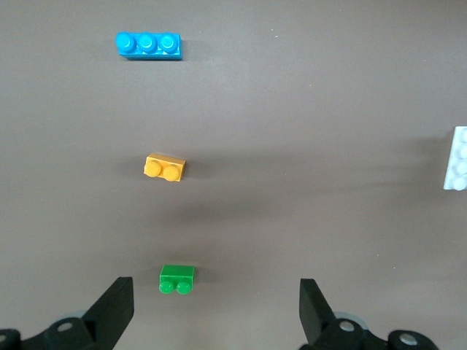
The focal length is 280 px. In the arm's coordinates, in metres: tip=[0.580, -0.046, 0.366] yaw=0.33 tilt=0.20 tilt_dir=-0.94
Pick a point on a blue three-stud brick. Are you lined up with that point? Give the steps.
Blue three-stud brick: at (133, 45)
Spot straight below the gripper: (217, 157)
Error right in the image ≈ -0.123 m
Error up in the image ≈ 0.185 m
Image right, in the arm's axes = (cos(yaw), sin(yaw)) = (cos(0.33), sin(0.33)) = (0.946, 0.324)
Image up, in the arm's axes = (-sin(yaw), cos(yaw)) = (-0.324, 0.946)
Move = error right × image right + error up × image up = -0.123 × (0.946, 0.324) + 0.185 × (-0.324, 0.946) = (-0.176, 0.135) m
Goal = tip + move = (0.580, -0.046) + (-0.176, 0.135) = (0.404, 0.089) m
Length of the move = √((-0.176)² + 0.135²) = 0.222 m
Lined up (within 0.02 m)? 0.222 ≥ 0.02, so no
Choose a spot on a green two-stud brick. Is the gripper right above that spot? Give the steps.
Green two-stud brick: at (177, 277)
Spot straight below the gripper: (217, 157)
Error right in the image ≈ -0.083 m
Error up in the image ≈ -0.222 m
Image right, in the arm's axes = (cos(yaw), sin(yaw)) = (cos(0.33), sin(0.33)) = (0.946, 0.324)
Image up, in the arm's axes = (-sin(yaw), cos(yaw)) = (-0.324, 0.946)
Move = error right × image right + error up × image up = -0.083 × (0.946, 0.324) + (-0.222) × (-0.324, 0.946) = (-0.007, -0.237) m
Goal = tip + move = (0.580, -0.046) + (-0.007, -0.237) = (0.573, -0.283) m
Length of the move = √((-0.007)² + (-0.237)²) = 0.237 m
Lined up (within 0.02 m)? 0.237 ≥ 0.02, so no
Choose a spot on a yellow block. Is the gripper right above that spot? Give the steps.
Yellow block: at (159, 165)
Spot straight below the gripper: (217, 157)
Error right in the image ≈ -0.097 m
Error up in the image ≈ -0.003 m
Image right, in the arm's axes = (cos(yaw), sin(yaw)) = (cos(0.33), sin(0.33)) = (0.946, 0.324)
Image up, in the arm's axes = (-sin(yaw), cos(yaw)) = (-0.324, 0.946)
Move = error right × image right + error up × image up = -0.097 × (0.946, 0.324) + (-0.003) × (-0.324, 0.946) = (-0.091, -0.034) m
Goal = tip + move = (0.580, -0.046) + (-0.091, -0.034) = (0.489, -0.080) m
Length of the move = √((-0.091)² + (-0.034)²) = 0.097 m
Lined up (within 0.02 m)? 0.097 ≥ 0.02, so no
